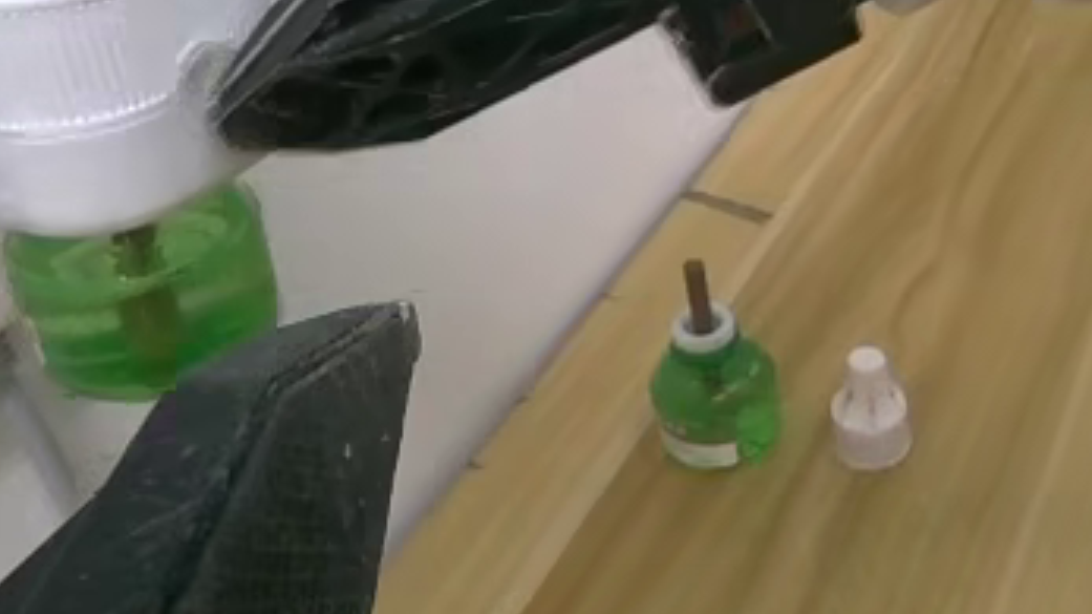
- Sweeping the small white cap at (866, 410) closer to the capless green bottle at (700, 382): fingers go on which side of the small white cap at (866, 410), left or right, in the camera view?
= right
- If a bug swapped left and right in a detector, which object would it wrongly call the left one, the small white cap at (866, 410) or the capless green bottle at (700, 382)?
= the small white cap
